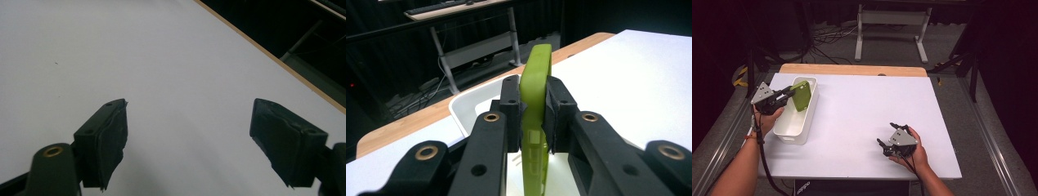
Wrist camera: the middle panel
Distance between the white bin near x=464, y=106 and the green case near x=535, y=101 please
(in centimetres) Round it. ~13 centimetres
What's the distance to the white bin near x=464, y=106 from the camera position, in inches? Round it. About 8 inches from the camera.
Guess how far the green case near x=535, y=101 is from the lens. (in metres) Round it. Around 0.10 metres.
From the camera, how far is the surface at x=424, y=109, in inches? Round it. 16 inches from the camera.
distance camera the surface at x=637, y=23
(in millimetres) Roughly 1098 millimetres from the viewpoint.
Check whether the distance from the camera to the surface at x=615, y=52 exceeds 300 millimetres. yep
